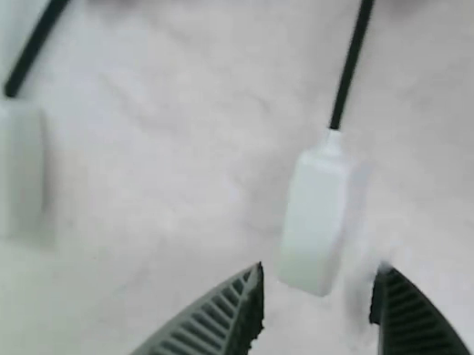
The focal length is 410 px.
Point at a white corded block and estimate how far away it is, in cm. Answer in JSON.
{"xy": [19, 132], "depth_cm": 14.2}
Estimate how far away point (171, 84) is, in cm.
14.1
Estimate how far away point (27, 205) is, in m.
0.154
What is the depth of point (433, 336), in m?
0.098
